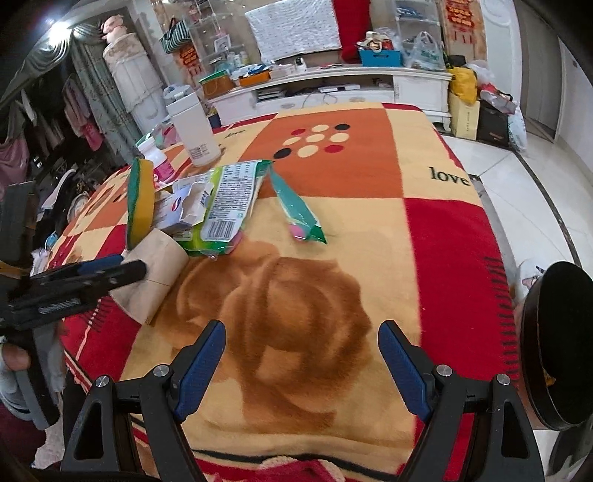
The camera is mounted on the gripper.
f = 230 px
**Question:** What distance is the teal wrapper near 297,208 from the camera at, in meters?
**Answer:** 0.215m.

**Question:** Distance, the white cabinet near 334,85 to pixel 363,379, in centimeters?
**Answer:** 192.3cm.

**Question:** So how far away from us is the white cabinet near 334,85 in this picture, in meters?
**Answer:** 1.365m.

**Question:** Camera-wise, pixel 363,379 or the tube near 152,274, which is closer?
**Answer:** Pixel 363,379.

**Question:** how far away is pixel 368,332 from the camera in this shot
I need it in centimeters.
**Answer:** 14.8cm.

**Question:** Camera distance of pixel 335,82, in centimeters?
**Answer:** 138.1cm.

